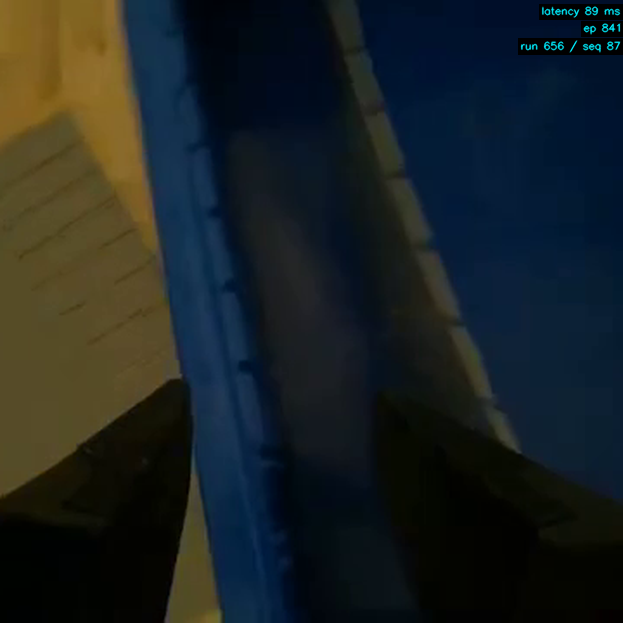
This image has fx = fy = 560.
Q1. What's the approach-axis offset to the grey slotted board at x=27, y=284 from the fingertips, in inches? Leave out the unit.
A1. 13.1

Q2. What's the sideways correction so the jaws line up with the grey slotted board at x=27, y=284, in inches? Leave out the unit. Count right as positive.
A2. -6.8

